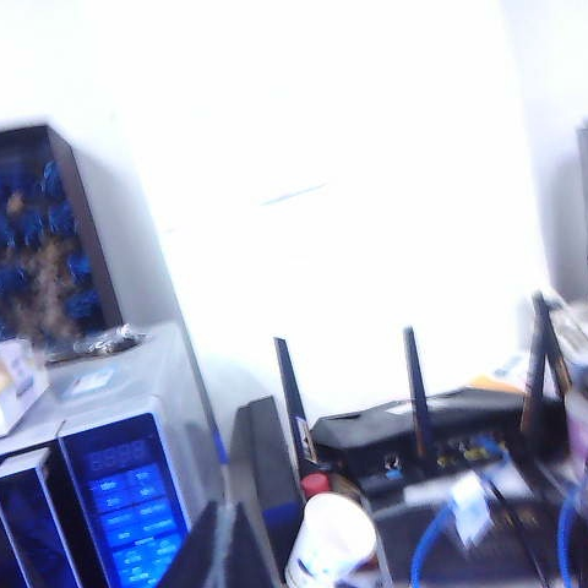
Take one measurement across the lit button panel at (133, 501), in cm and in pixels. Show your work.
Actual size ~ 7.5 cm
Endpoints: (84, 517), (175, 488)
Size in pixels = sqrt((175 - 84)**2 + (517 - 488)**2) = 96 px
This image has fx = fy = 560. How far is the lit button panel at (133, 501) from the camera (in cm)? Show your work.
Depth = focal length * actual size / size in pixels = 560 * 7.5 / 96 = 43.8 cm
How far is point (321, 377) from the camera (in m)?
0.911
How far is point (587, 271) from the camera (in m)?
1.017
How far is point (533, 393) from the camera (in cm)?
65.3
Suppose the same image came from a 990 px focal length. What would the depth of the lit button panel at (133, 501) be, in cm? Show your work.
Depth = focal length * actual size / size in pixels = 990 * 7.5 / 96 = 77.3 cm
